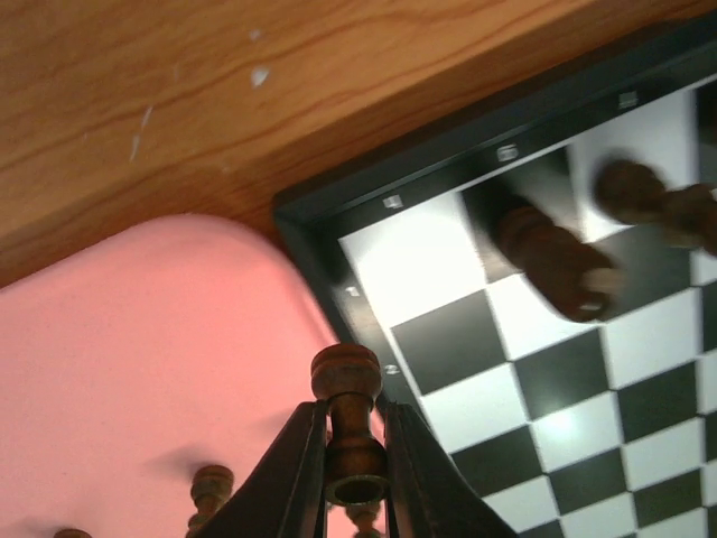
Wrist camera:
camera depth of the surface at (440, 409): 15.0 cm.
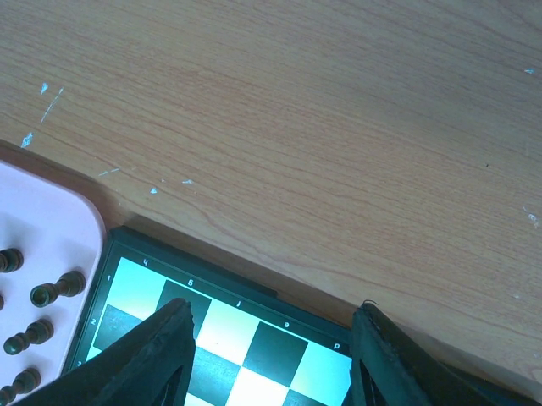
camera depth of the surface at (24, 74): 22.9 cm.
